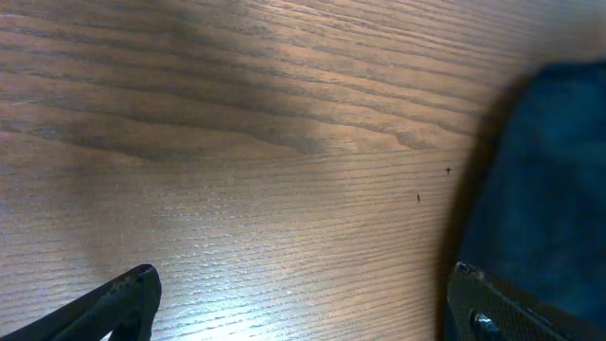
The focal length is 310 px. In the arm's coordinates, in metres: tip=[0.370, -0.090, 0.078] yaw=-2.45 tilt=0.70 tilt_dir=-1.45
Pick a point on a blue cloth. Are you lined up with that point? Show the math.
Blue cloth: at (535, 232)
Where the gripper would land if it went straight down: (239, 246)
Error right in the image: about 0.194 m
Error up in the image: about 0.007 m
Image right, in the arm's axes = (cos(yaw), sin(yaw)) = (cos(-2.45), sin(-2.45)) = (-0.770, -0.638)
Image up, in the arm's axes = (-sin(yaw), cos(yaw)) = (0.638, -0.770)
Move = error right * image right + error up * image up = 0.194 * (-0.770, -0.638) + 0.007 * (0.638, -0.770) = (-0.145, -0.129) m
New position = tip + move = (0.370, -0.090) + (-0.145, -0.129) = (0.225, -0.219) m
Length of the move = sqrt((-0.145)^2 + (-0.129)^2) = 0.194 m
Lined up (within 0.02 m)? 0.194 >= 0.02, so no
